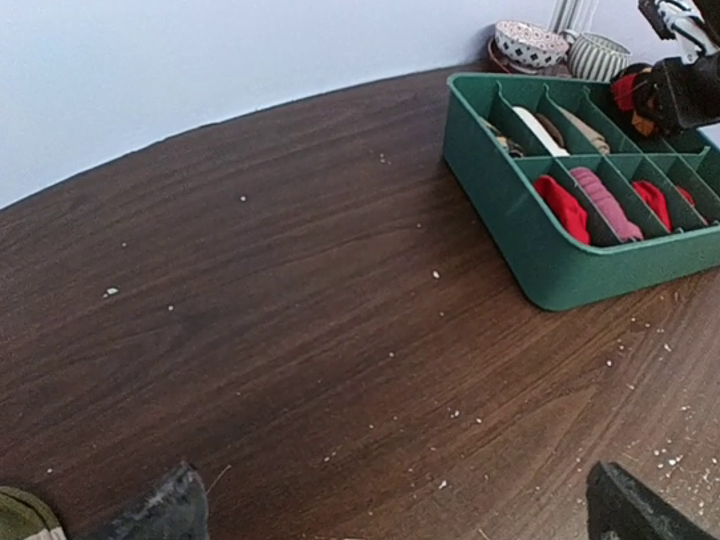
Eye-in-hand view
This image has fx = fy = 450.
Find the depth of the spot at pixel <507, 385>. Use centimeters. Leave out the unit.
28.2

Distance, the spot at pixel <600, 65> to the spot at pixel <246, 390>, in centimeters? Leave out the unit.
62.1

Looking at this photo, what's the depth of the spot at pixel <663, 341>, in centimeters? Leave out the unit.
30.8

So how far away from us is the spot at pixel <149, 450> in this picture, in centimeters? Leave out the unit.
23.9

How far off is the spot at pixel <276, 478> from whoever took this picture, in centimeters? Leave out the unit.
23.7

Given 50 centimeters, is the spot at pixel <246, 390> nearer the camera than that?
Yes

